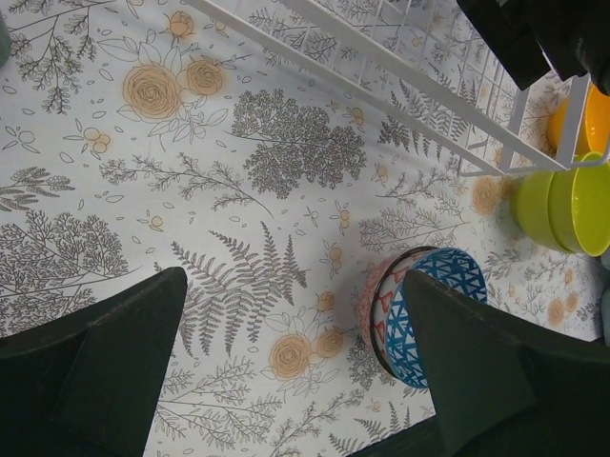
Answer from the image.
**Checking: how far is the spot at (339, 439) from my camera right now? Roughly is fine.**
~351 millimetres.

**What's the camera depth reading for the spot at (265, 157)? Roughly is fine.**
~307 millimetres.

**Check: the spot at (363, 244) nearer than 800 millimetres to camera?**
Yes.

**Pick the nearer of the spot at (442, 294) and the spot at (142, 51).**
The spot at (442, 294).

**Could you estimate how far the spot at (433, 83) is from the camera? Roughly is fine.**
~239 millimetres.

**Tell me if the spot at (184, 357) is nearer to the camera than 500 millimetres.**
Yes.

